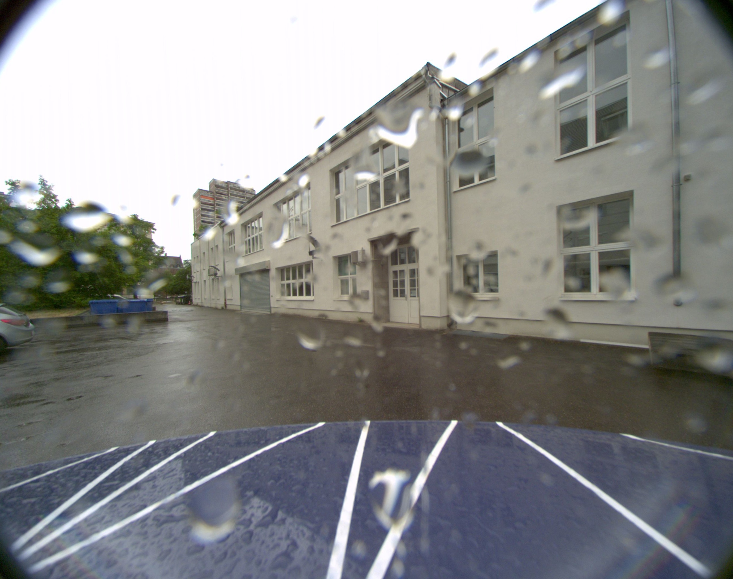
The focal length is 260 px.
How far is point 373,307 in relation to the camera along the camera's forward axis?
1069 cm

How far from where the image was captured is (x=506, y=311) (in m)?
7.47

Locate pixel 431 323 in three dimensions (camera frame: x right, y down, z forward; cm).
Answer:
(214, 107, 875)

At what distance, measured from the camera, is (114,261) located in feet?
63.5

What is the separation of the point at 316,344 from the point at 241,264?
17.4m

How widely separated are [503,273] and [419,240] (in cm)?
285

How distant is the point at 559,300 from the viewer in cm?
656

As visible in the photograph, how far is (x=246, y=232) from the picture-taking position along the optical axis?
22.6 m

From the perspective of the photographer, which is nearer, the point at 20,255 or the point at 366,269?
the point at 366,269

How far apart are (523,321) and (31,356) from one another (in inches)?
558

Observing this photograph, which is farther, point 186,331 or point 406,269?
point 186,331

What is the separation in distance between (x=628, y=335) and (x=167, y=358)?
1119 cm

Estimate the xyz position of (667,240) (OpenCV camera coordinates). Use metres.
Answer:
(6.06, -1.05, 5.21)

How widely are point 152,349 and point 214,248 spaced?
23008mm

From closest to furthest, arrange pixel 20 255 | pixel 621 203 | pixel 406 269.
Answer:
1. pixel 621 203
2. pixel 406 269
3. pixel 20 255

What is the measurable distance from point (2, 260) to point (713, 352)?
30078 mm

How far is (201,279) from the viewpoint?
32.9m

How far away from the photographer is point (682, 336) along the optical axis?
5.16 meters

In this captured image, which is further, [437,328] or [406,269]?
[406,269]

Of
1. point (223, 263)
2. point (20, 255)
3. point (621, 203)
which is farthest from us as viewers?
point (223, 263)

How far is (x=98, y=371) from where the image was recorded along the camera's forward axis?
5.70 meters

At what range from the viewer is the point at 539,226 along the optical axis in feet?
22.3

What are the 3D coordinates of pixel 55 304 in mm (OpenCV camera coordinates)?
(-20143, 811, 16619)
